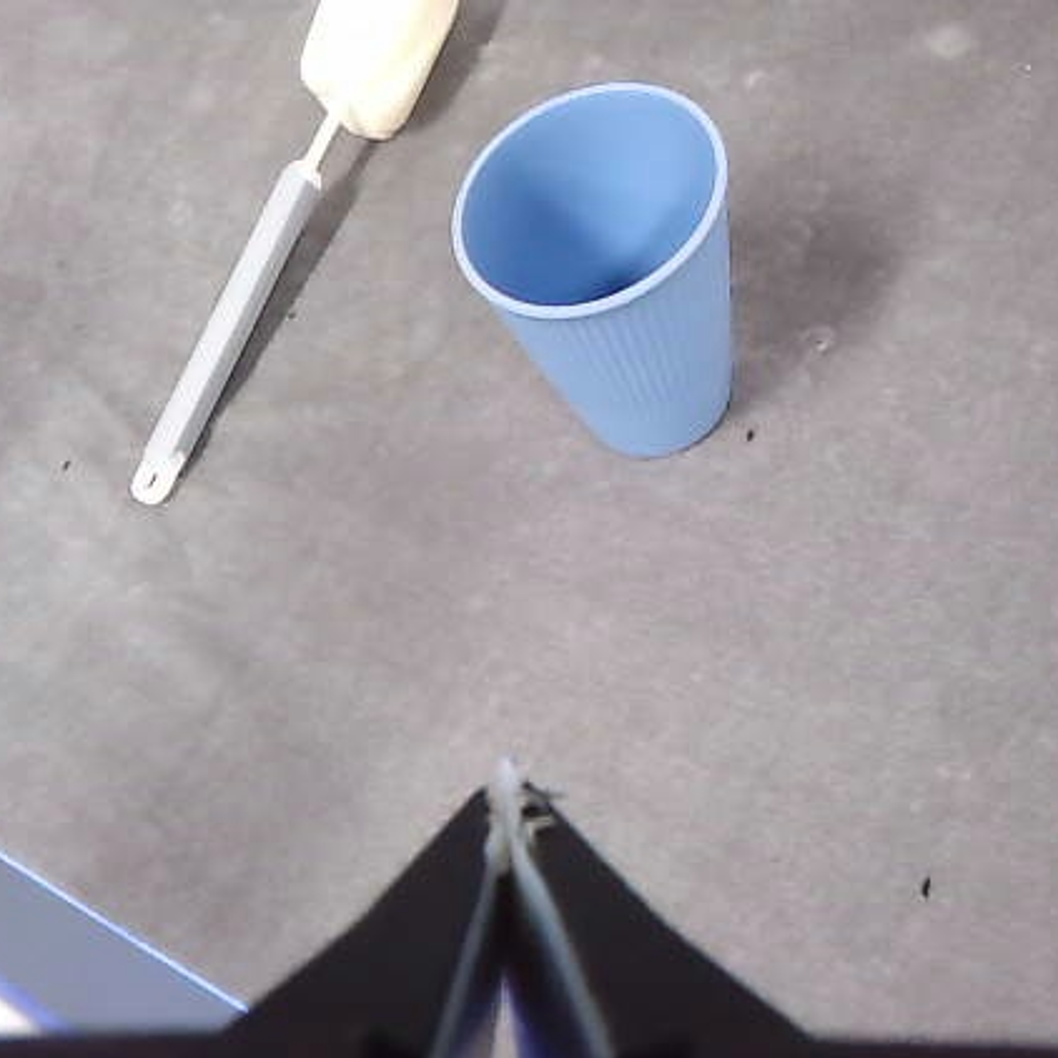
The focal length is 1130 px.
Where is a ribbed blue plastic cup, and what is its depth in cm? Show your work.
Location: (592, 211)
Endpoints: (585, 89), (597, 435)
Size in pixels = √((597 − 585)² + (435 − 89)²) = 346 px
Actual size ≈ 11.1 cm
Depth = focal length × actual size ÷ size in pixels = 1130 × 11.1 ÷ 346 = 36.3 cm
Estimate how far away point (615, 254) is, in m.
0.403
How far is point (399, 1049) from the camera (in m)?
0.068
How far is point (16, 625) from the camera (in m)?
0.479
